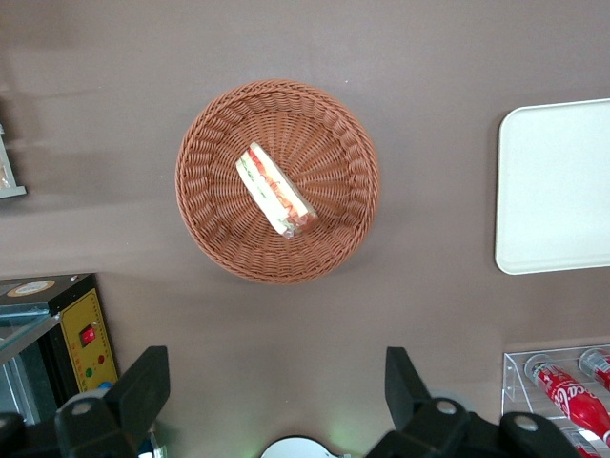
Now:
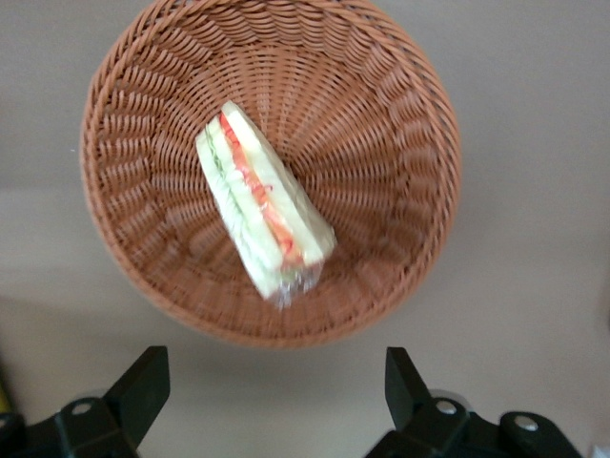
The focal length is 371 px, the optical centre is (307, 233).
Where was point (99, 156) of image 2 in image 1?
[185, 175]
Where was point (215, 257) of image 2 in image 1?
[247, 233]
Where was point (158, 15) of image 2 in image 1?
[218, 103]
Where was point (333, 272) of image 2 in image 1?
[318, 237]
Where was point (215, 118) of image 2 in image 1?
[246, 151]
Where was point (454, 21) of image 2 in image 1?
[369, 92]
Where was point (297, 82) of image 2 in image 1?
[289, 130]
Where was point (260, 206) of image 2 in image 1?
[274, 191]
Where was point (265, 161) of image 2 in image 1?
[275, 170]
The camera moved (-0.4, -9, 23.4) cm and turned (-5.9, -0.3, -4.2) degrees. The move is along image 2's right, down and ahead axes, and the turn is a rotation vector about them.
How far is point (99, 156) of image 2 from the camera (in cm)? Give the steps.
In image 1: (185, 175)
Lens distortion: small
Corrected for the turn = (185, 175) rotated by (5.9, 0.3, 4.2) degrees = (190, 126)
Parallax in x = 190 - 99 = 91 px
Pixels from centre = 190 - 307 = -117 px
Depth = (focal length · move right - pixels from centre · move ahead) / parallax = (371 · (-0.4) - (-117) · 23.4) / 91 = (-148.4 - (-2737.8)) / 91 = 2589.4 / 91 = 28.5 cm
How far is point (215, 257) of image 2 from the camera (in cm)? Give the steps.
In image 1: (247, 233)
Lens distortion: small
Corrected for the turn = (247, 233) rotated by (5.9, 0.3, 4.2) degrees = (250, 190)
Parallax in y = 190 - 257 = -67 px
Pixels from centre = 190 - 233 = -43 px
Depth = (focal length · move down - pixels from centre · move ahead) / parallax = (371 · (-9) - (-43) · 23.4) / (-67) = (-3339 - (-1006.2)) / (-67) = -2332.8 / (-67) = 34.8 cm
